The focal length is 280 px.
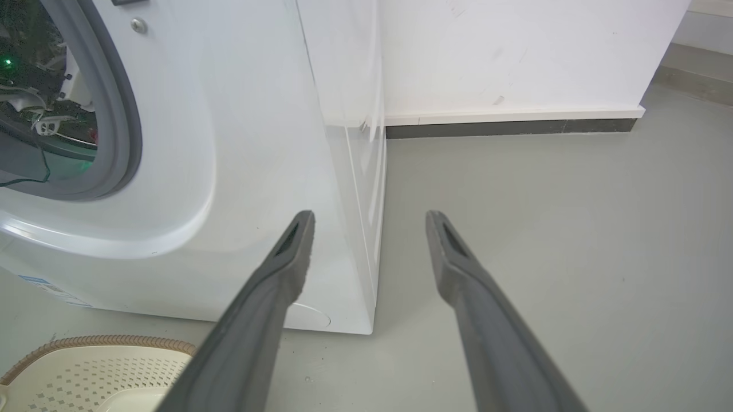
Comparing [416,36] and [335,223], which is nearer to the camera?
[335,223]

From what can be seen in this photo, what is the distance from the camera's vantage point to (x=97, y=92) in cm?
19.1

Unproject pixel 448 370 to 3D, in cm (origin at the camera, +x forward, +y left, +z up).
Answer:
(41.7, -12.7, -25.3)

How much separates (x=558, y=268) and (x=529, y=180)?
24.2cm

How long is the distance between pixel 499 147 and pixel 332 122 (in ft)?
2.319

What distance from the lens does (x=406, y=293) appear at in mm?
513

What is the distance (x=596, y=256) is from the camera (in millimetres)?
516

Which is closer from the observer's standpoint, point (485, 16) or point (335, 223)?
point (335, 223)

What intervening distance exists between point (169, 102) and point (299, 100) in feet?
0.345

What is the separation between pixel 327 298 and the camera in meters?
0.357

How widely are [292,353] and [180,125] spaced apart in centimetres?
39.7

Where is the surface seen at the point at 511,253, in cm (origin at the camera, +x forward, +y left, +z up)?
(54.3, -28.7, -10.0)

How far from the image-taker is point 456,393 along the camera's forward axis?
39.5 cm

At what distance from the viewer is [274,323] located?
0.072 meters

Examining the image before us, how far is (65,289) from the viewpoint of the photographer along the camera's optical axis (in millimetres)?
461

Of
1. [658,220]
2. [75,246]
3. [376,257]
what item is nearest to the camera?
[75,246]

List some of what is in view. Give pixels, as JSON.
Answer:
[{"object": "grey rubber ring", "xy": [123, 115]}]

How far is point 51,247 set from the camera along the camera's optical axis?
13.36 inches
